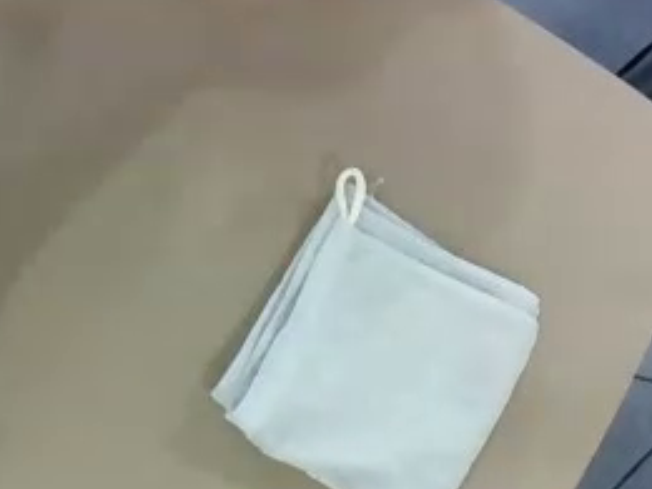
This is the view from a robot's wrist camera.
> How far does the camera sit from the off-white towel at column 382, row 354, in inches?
23.4 in, roughly.
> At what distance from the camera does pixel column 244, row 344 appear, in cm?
About 60.4 cm from the camera.
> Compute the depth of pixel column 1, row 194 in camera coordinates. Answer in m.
That's 0.612 m.
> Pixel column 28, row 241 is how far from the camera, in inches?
The camera is 23.9 in from pixel column 28, row 241.
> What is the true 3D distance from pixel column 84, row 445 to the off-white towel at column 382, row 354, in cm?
The distance is about 20.7 cm.
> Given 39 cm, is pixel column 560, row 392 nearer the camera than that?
no
